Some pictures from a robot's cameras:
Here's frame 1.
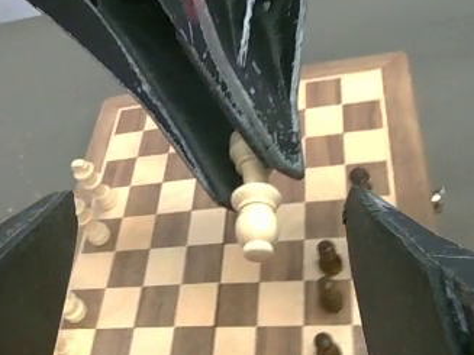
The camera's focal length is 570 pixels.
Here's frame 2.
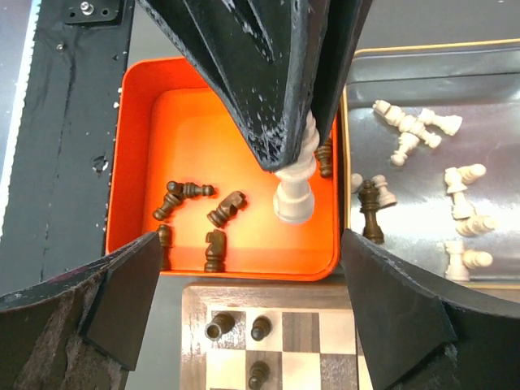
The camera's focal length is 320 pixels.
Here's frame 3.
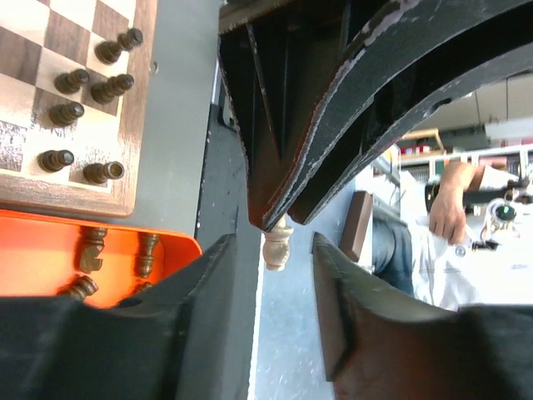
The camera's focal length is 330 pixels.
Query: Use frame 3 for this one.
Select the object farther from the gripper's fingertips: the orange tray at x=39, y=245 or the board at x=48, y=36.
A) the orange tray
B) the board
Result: B
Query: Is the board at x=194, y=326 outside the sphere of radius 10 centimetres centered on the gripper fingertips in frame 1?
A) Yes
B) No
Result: A
